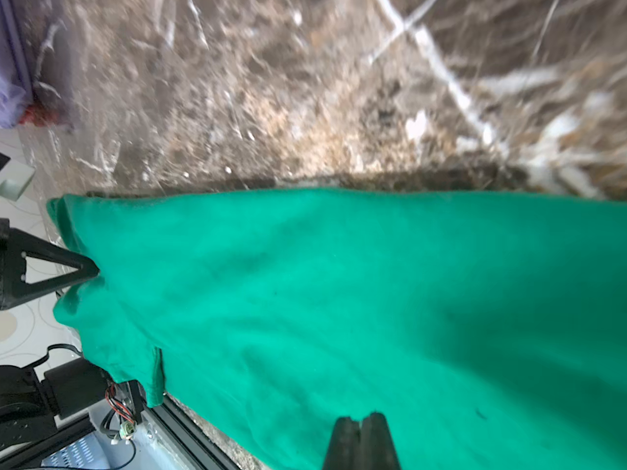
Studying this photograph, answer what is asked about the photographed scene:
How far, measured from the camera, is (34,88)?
18.50 inches

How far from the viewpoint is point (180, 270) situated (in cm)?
24.4

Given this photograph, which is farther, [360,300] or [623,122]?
[360,300]

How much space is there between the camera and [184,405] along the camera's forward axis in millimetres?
340

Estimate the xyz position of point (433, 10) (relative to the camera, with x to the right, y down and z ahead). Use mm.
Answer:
(37, -63, 97)

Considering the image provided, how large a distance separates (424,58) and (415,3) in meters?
0.015

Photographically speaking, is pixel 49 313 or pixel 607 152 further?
pixel 49 313

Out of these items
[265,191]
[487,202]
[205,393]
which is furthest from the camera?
[205,393]

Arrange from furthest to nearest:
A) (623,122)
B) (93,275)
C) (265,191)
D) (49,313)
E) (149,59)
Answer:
(49,313), (93,275), (149,59), (265,191), (623,122)

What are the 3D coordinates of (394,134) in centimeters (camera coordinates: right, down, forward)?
(2.9, -3.3, 11.4)

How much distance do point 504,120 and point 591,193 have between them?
0.096 ft

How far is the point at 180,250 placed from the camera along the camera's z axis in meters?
0.239

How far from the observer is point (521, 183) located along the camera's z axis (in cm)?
8.8

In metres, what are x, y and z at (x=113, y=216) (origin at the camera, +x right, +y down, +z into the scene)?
(-0.169, -0.014, 0.312)

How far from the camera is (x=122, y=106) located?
28.2 centimetres

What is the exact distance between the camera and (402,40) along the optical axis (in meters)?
0.106

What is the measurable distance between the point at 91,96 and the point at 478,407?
376 mm

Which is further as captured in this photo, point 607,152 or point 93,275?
point 93,275

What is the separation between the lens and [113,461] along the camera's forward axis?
678 millimetres

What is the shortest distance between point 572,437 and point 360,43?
13.6 cm

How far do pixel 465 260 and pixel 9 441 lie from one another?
542 mm

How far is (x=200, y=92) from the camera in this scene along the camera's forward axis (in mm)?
199

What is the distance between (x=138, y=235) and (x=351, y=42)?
22.9 cm
